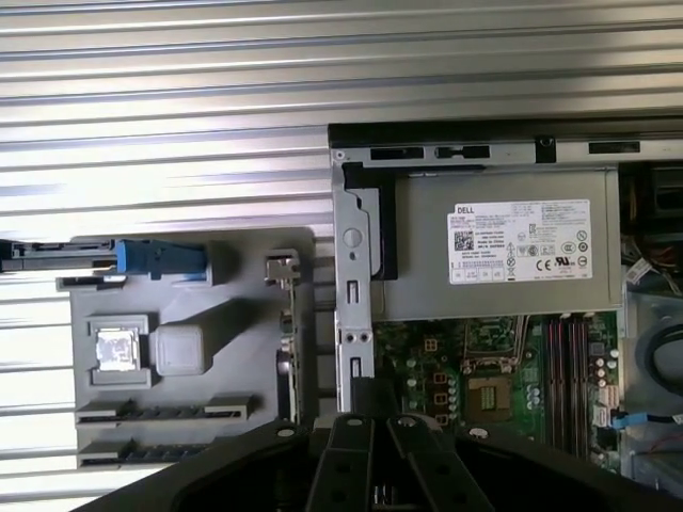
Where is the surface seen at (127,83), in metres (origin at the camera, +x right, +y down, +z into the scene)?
(-0.194, -0.160, 0.377)

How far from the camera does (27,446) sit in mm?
380

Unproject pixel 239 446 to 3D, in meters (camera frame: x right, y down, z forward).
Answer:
(-0.024, 0.044, 0.099)

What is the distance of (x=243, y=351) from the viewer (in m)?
0.372

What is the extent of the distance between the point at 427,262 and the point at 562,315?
194mm

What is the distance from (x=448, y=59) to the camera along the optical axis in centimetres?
37.8

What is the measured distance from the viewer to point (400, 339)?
0.366 metres

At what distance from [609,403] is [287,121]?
1.228 ft

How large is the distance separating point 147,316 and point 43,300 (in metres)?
0.105

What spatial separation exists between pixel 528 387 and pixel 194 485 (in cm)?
35.2

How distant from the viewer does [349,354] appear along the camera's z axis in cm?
20.8

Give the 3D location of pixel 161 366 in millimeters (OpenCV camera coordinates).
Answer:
(-102, 60, 237)

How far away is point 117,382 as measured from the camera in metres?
0.365

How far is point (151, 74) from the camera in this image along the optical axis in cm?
37.7

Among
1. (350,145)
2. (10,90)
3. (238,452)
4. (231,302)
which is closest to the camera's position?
(238,452)

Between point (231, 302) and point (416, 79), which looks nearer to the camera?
point (231, 302)

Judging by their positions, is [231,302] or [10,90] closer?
[231,302]

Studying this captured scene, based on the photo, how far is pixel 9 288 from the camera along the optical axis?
378mm

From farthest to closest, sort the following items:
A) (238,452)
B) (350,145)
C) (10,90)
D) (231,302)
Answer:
(10,90), (231,302), (350,145), (238,452)

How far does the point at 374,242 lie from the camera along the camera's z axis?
21.0cm

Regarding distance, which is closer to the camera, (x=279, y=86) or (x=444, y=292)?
(x=444, y=292)

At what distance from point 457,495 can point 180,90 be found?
39.6 cm

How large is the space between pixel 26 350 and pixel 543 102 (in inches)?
20.51
